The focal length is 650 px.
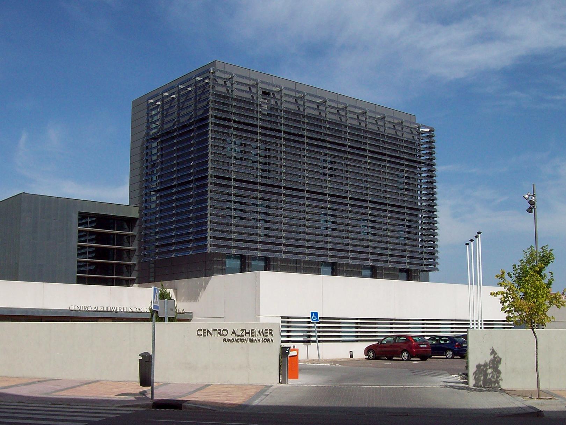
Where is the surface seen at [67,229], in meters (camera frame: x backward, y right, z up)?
(-44.70, -15.03, -1.22)

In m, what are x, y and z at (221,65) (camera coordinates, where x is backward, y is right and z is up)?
(-44.81, -4.27, 10.24)

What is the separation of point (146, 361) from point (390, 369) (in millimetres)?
14408

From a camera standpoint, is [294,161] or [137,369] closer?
[137,369]

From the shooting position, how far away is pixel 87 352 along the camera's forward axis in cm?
2321

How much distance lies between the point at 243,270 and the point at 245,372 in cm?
2253

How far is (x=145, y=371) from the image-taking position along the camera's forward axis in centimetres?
1930

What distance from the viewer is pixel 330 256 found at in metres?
48.5

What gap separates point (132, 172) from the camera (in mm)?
51472

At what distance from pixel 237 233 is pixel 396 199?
16524 millimetres

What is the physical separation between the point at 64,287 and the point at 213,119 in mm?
14361

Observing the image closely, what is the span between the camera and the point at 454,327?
4906 centimetres

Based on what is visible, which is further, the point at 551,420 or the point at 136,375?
the point at 136,375

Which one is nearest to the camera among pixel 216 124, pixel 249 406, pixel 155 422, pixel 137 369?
pixel 155 422

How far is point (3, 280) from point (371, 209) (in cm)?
2757

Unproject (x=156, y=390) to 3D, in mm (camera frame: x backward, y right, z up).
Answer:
(-19932, -3932, -5509)

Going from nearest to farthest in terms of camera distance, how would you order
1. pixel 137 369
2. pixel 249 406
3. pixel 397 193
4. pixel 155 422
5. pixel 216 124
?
pixel 155 422 → pixel 249 406 → pixel 137 369 → pixel 216 124 → pixel 397 193

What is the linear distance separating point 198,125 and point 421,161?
830 inches

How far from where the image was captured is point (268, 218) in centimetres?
4499

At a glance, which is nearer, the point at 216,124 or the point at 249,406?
the point at 249,406

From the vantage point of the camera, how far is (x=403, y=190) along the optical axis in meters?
54.4

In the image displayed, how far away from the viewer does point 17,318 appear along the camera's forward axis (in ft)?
125

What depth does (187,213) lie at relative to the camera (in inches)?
1726
